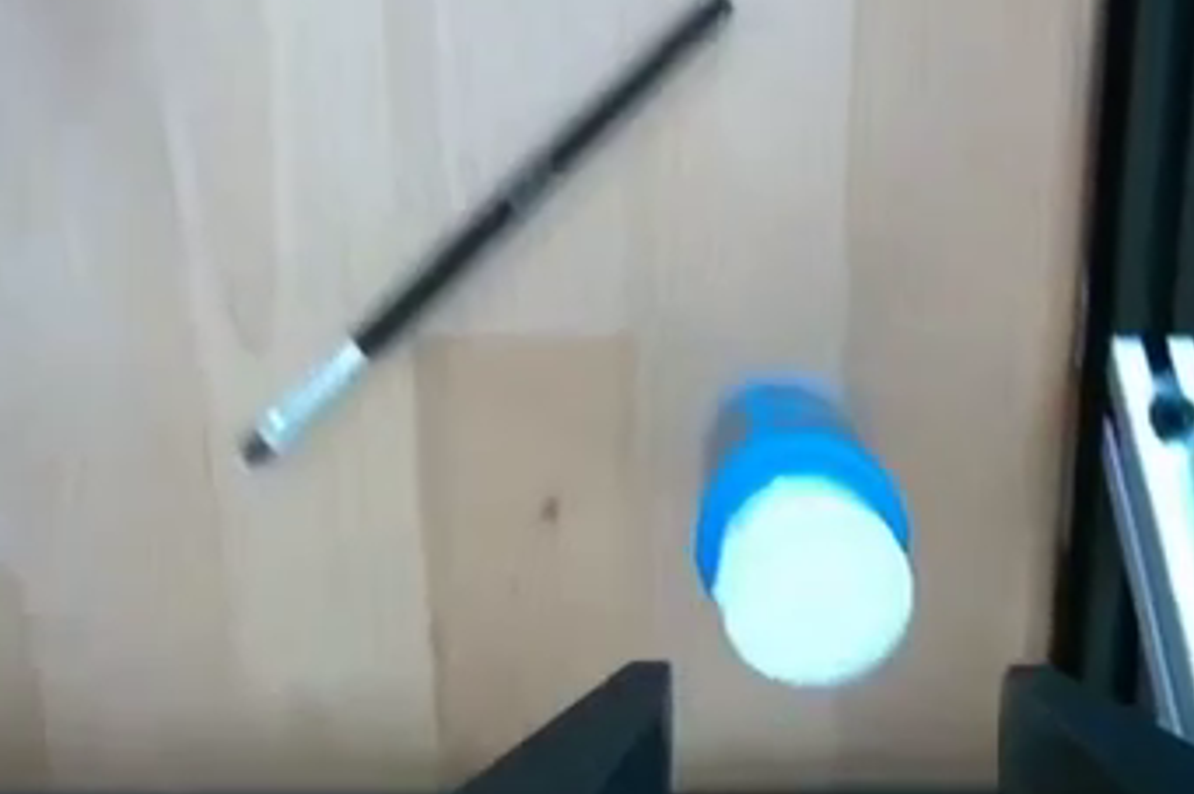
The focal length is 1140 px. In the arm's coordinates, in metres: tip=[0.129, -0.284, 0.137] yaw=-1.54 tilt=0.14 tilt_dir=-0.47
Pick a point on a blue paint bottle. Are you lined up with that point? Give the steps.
Blue paint bottle: at (803, 540)
Where the gripper would land: (780, 581)
Error right in the image ≈ 0.003 m
Error up in the image ≈ 0.005 m
Image right, in the arm's axes = (cos(yaw), sin(yaw)) = (cos(-1.54), sin(-1.54)) = (0.031, -1.000)
Image up, in the arm's axes = (-sin(yaw), cos(yaw)) = (1.000, 0.031)
Move = error right × image right + error up × image up = 0.003 × (0.031, -1.000) + 0.005 × (1.000, 0.031) = (0.005, -0.003) m
Target = tip + move = (0.129, -0.284) + (0.005, -0.003) = (0.134, -0.287) m
Distance to move = √(0.005² + (-0.003)²) = 0.006 m
Lined up (within 0.02 m)? 0.006 < 0.02, so yes
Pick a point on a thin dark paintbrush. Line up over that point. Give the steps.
Thin dark paintbrush: at (488, 225)
Where the gripper would land: (780, 581)
Error right in the image ≈ -0.050 m
Error up in the image ≈ 0.050 m
Image right, in the arm's axes = (cos(yaw), sin(yaw)) = (cos(-1.54), sin(-1.54)) = (0.031, -1.000)
Image up, in the arm's axes = (-sin(yaw), cos(yaw)) = (1.000, 0.031)
Move = error right × image right + error up × image up = -0.050 × (0.031, -1.000) + 0.050 × (1.000, 0.031) = (0.048, 0.052) m
Target = tip + move = (0.129, -0.284) + (0.048, 0.052) = (0.177, -0.232) m
Distance to move = √(0.048² + 0.052²) = 0.071 m
Lined up before the move (within 0.02 m)? 0.071 ≥ 0.02, so no
